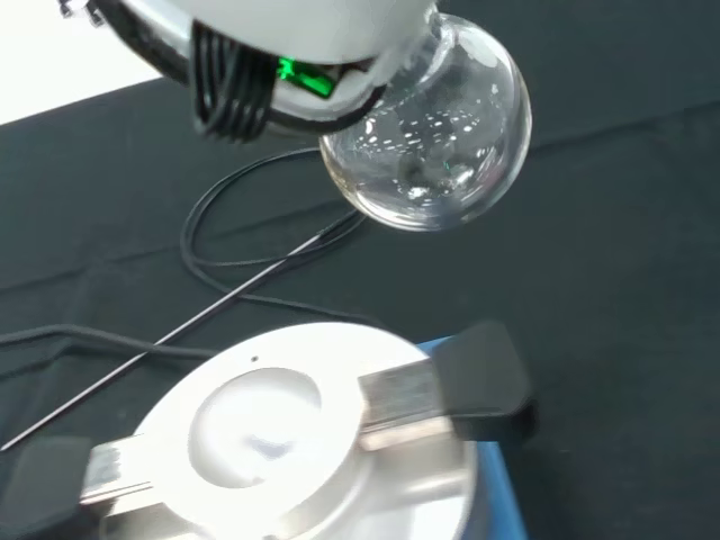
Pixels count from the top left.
Does the point at (388, 379) fall at a range of less than 30 centimeters from the camera? Write 1 for yes and 0 for no.
1
Give the depth of the point at (338, 245) relative to the camera. (in cm) Reply in plain English.
49.8 centimeters from the camera.
How far from the camera would you say the point at (196, 435) is in cm? Reply in plain English.
Its depth is about 25.1 centimeters.
Please determine how far apart the point at (45, 199) and the point at (388, 379) are. (in cm) Reply in plain English.
Around 52.1 centimeters, point to point.
What's the z-distance of the point at (362, 217) from the camera in cm? Reply in plain English.
Looks like 51.5 centimeters.
Next: depth of the point at (45, 199) minus depth of the point at (312, 335). (in cm) Reply in plain English.
My estimate is 36.2 centimeters.
Next, the distance between the point at (312, 335) and the point at (536, 123). (in cm) Reply in plain English.
I'd say 34.0 centimeters.
